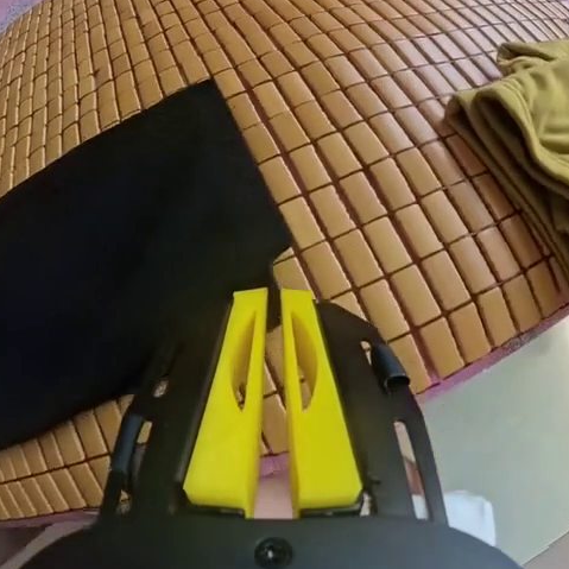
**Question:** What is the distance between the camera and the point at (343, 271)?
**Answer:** About 224mm

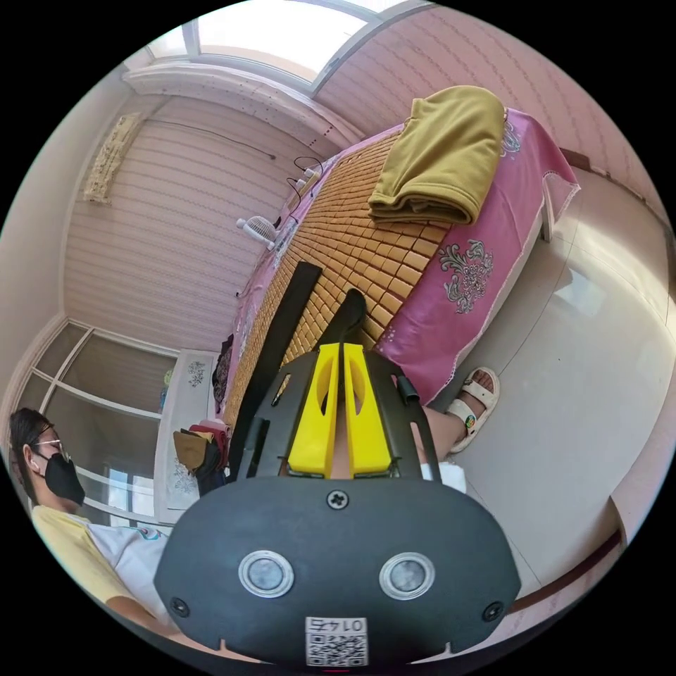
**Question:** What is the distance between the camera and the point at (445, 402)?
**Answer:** About 644mm

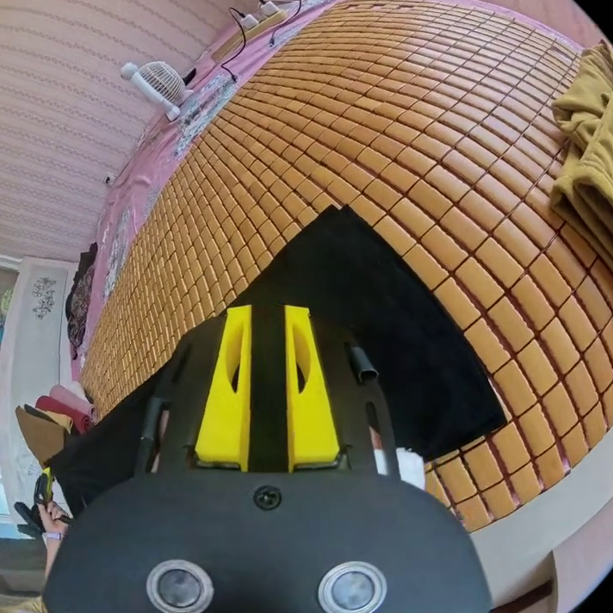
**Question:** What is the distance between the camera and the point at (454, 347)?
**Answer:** About 167mm

